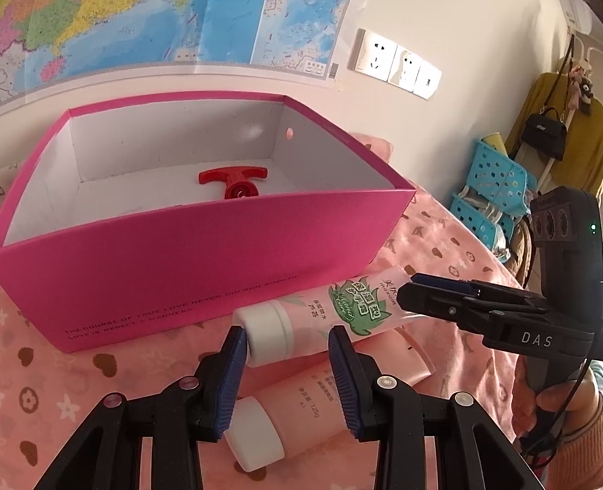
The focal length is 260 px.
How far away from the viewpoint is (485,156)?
671mm

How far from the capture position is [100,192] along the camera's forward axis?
0.247m

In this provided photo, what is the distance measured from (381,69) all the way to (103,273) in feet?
1.665

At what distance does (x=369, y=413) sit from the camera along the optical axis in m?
0.065

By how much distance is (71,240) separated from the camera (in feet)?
0.271

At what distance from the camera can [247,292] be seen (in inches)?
7.18

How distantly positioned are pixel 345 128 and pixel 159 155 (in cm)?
33.1

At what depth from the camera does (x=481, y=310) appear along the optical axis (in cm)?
12.3

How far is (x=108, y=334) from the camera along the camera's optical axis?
0.441ft

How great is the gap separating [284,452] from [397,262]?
0.778ft

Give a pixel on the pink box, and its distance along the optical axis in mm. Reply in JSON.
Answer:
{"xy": [184, 272], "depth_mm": 136}

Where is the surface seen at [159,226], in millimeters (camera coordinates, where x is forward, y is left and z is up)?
(108, 64, 9)

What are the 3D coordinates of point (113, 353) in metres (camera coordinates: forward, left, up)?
(0.138, 0.132, -0.074)

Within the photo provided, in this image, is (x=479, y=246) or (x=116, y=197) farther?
(x=479, y=246)

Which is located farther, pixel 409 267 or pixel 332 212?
pixel 409 267

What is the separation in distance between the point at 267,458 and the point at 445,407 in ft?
0.308

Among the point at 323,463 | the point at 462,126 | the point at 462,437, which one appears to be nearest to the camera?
the point at 462,437

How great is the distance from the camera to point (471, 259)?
350 mm

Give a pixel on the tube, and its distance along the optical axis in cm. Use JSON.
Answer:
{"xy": [322, 320], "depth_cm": 13.7}
